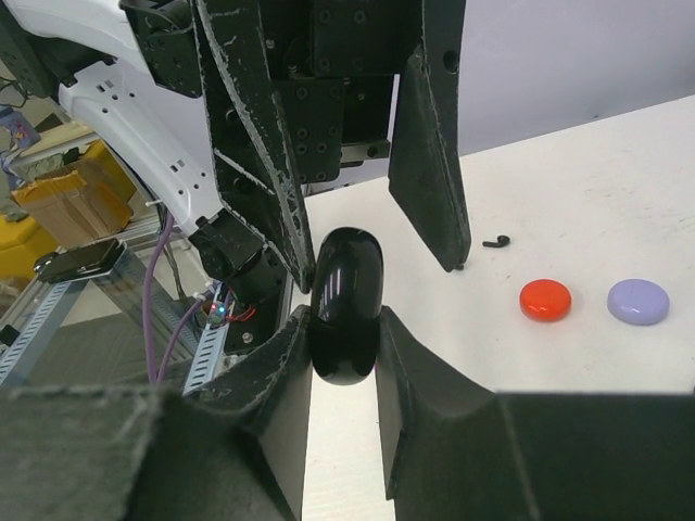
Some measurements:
Q: Estimate the camera's range to the spot at [113, 53]. I need it in cm. Reply in plain English.
A: It's roughly 33.3 centimetres from the lens.
Q: Please verify whether the lens is less than 6.8 centimetres from the spot at [361, 277].
A: No
Q: Which is nearer to the camera, would you say: the spot at [378, 358] or the spot at [394, 431]? Reply in plain English.
A: the spot at [394, 431]
Q: Looking at this photo, what's the depth of the spot at [314, 316]? I need it in cm. Reply in plain English.
A: 12.2 centimetres, roughly.
Q: distance from camera to the spot at [472, 208]? I need it in cm. Reply in plain English.
A: It's roughly 59.4 centimetres from the lens.
Q: Could you estimate how far the spot at [352, 294] is from the camera? I need it in cm. Reply in plain English.
A: Maybe 11.9 centimetres.
